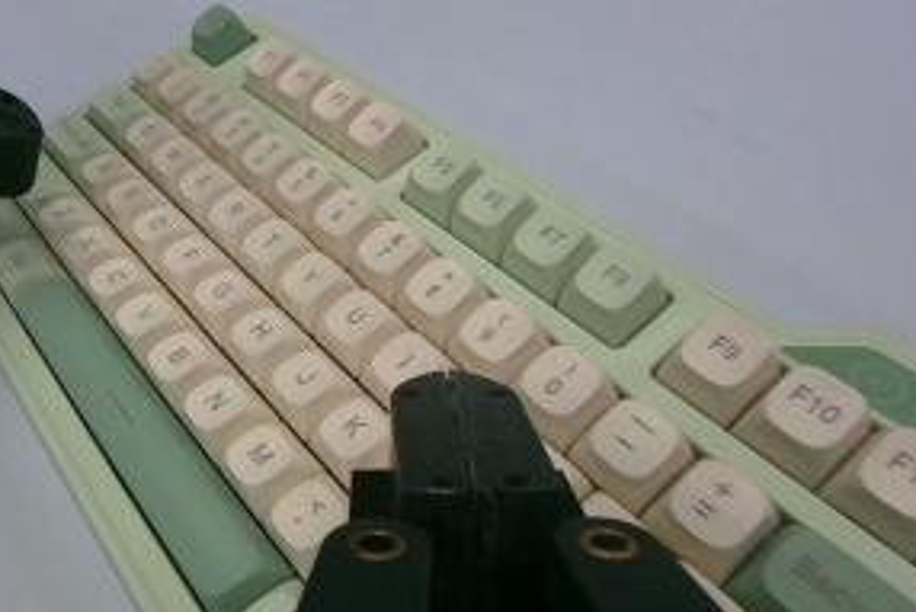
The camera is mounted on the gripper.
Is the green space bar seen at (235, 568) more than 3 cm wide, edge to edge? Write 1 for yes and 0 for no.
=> 0
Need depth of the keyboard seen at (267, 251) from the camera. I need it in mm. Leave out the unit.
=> 186
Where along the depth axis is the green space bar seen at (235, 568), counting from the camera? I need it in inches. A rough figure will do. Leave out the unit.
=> 5
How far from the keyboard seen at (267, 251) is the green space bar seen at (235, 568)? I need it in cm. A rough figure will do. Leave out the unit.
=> 9
